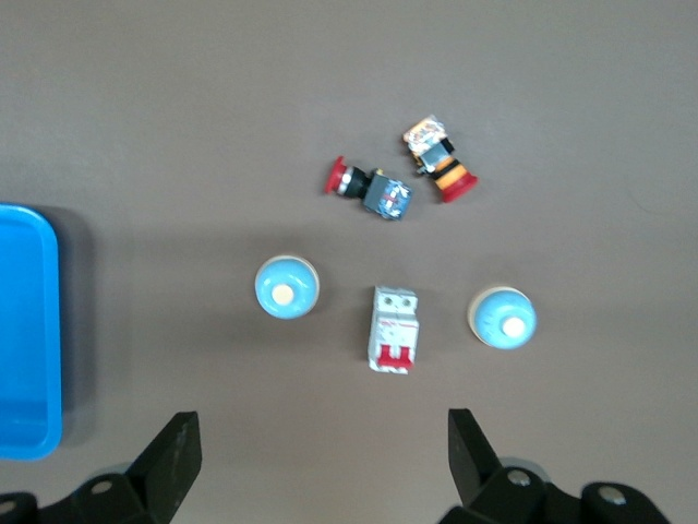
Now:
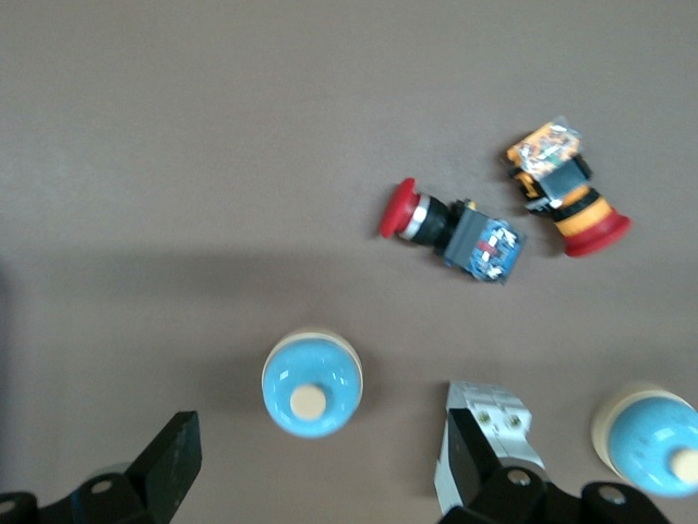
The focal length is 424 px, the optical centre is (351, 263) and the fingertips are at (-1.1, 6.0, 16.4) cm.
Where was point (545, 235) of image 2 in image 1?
[432, 189]
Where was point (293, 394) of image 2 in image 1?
[274, 290]
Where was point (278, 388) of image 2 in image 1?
[265, 288]
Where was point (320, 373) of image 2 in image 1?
[290, 279]
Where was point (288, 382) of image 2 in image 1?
[270, 284]
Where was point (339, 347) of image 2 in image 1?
[303, 264]
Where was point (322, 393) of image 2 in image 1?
[290, 289]
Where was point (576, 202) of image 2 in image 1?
[444, 168]
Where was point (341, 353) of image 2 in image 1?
[304, 267]
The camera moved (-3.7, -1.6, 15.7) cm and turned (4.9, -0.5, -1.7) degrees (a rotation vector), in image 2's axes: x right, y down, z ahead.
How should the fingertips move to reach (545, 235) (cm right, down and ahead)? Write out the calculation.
Match in image 1: (432, 189)
Lens distortion: small
With the camera's turn undone = (432, 189) rotated by (-4.9, 0.5, 1.7) degrees = (437, 228)
Shift in x = 437 − 545 = -108 px
Pixels from centre = 437 − 351 = 86 px
Depth = (focal length × move right − pixels from centre × move ahead) / shift = (424 × (-3.7) − 86 × 15.7) / (-108) = (-1568.8 − 1350.2) / (-108) = -2919 / (-108) = 27.0 cm
Right of the camera = (x − centre x) × depth / focal length = (545 − 351) × 27.0 / 424 = 12.4 cm
Down from the camera = (y − centre y) × depth / focal length = (235 − 263) × 27.0 / 424 = -1.8 cm
From the fingertips = (right, down, depth) − fingertips = (12.4, -1.8, 27.0) − (-1.1, 6.0, 16.4) = (13.5, -7.8, 10.6) cm
If I closed now, would that point be between the fingertips? no
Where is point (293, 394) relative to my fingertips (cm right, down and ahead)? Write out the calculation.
Match in image 1: (274, 290)
Lens distortion: small
With the camera's turn undone = (274, 290) rotated by (-4.9, 0.5, 1.7) degrees = (276, 324)
Shift in y = 324 − 394 = -70 px
Pixels from centre = 324 − 263 = 61 px
Depth = (focal length × move down − pixels from centre × move ahead) / shift = (424 × (-1.6) − 61 × 15.7) / (-70) = (-678.4 − 957.7) / (-70) = -1636.1 / (-70) = 23.4 cm
Right of the camera = (x − centre x) × depth / focal length = (293 − 351) × 23.4 / 424 = -3.2 cm
Down from the camera = (y − centre y) × depth / focal length = (394 − 263) × 23.4 / 424 = 7.2 cm
From the fingertips = (right, down, depth) − fingertips = (-3.2, 7.2, 23.4) − (-1.1, 6.0, 16.4) = (-2.1, 1.2, 7.0) cm
If I closed now, would that point be between the fingertips? no
